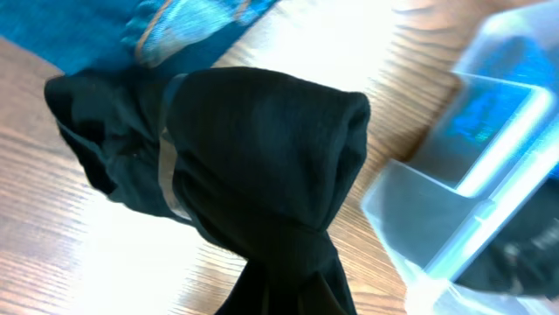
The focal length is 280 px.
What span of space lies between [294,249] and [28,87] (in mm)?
261

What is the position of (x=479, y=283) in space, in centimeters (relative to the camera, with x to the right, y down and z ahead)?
(19.1, 12.0, 27.0)

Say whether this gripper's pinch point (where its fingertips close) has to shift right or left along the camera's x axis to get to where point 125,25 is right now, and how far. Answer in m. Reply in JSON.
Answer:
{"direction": "left", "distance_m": 0.095}

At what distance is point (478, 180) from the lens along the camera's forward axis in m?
0.206

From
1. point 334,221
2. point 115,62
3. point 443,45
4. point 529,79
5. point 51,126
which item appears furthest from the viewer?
point 334,221

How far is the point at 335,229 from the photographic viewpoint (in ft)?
1.058

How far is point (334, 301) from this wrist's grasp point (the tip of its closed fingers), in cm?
3.8

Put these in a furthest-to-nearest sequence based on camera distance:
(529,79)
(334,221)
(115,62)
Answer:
(334,221) → (529,79) → (115,62)

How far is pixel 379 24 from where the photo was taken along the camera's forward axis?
0.249 m

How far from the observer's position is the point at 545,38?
224 mm

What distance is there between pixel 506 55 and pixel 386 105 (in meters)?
0.104

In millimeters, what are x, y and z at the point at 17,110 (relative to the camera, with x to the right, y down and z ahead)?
(-212, -38, 226)

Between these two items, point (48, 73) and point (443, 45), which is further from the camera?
point (443, 45)

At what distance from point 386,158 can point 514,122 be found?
0.386 ft

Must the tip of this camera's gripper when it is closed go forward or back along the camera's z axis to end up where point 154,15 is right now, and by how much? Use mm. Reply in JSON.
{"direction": "forward", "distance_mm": 77}

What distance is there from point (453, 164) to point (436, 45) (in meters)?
0.113

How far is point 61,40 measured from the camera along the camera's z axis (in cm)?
17.1

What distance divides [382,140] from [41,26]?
281 millimetres

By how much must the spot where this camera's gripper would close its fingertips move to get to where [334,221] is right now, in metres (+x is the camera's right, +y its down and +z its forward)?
(0.062, 0.037, 0.223)

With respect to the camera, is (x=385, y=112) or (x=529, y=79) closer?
(x=529, y=79)

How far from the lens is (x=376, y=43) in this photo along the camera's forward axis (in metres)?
0.254

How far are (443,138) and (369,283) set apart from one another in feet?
0.675

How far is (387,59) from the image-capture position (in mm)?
261

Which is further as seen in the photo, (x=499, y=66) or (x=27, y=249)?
(x=27, y=249)

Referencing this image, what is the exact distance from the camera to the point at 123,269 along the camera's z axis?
29.7 cm

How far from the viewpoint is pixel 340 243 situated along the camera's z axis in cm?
33.1

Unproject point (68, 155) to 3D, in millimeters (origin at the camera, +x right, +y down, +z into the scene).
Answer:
(-186, -3, 246)
